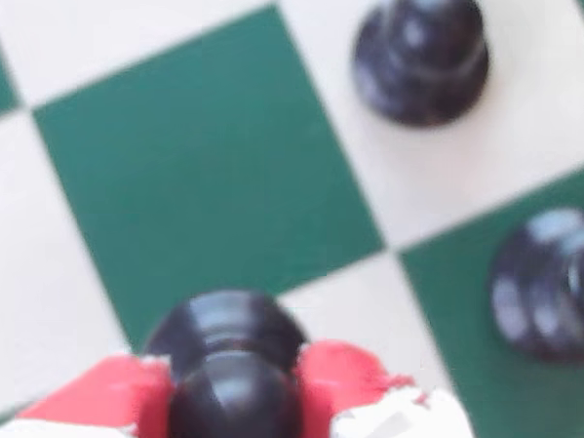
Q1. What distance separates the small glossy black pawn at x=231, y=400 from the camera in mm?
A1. 108 millimeters from the camera.

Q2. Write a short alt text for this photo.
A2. A gripper with red fingertips holds a glossy black chess piece over a board, with two more black pieces nearby.

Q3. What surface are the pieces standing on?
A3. A green and white checkered board

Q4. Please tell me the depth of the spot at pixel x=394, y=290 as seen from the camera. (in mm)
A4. I'd estimate 159 millimeters.

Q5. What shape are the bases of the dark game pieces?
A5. Round

